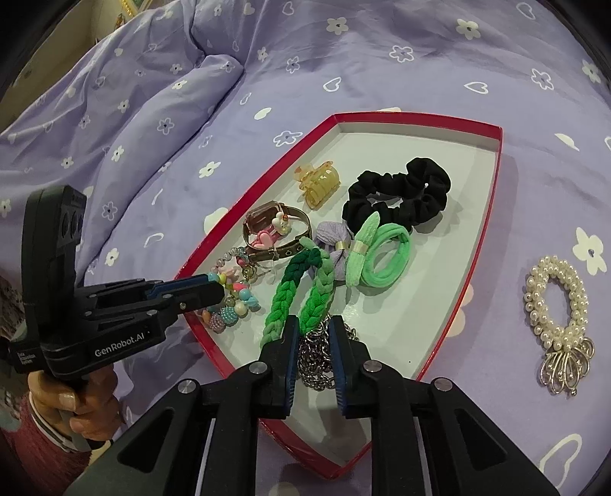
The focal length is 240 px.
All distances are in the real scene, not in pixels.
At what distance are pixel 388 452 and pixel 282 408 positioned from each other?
3.6 centimetres

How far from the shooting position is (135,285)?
6.09 inches

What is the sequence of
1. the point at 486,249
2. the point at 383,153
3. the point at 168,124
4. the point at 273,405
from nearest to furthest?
1. the point at 273,405
2. the point at 486,249
3. the point at 383,153
4. the point at 168,124

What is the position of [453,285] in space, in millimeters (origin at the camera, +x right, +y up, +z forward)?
(85, -14, 121)

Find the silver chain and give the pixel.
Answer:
(313, 359)

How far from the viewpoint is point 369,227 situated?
0.433ft

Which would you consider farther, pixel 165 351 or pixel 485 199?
pixel 165 351

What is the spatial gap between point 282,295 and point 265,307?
0.032 m

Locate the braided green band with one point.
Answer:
(301, 301)

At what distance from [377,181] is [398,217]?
0.139ft

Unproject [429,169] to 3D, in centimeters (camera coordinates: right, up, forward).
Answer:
(8.4, 6.6, 14.2)

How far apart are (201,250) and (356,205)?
15.1 centimetres

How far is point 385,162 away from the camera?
0.208m

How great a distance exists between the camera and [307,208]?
0.702 ft

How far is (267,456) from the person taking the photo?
9.5cm

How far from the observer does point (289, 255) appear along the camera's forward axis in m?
0.181

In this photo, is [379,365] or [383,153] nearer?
[379,365]

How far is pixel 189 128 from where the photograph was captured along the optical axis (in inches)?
18.47

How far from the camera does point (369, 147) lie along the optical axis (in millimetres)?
232
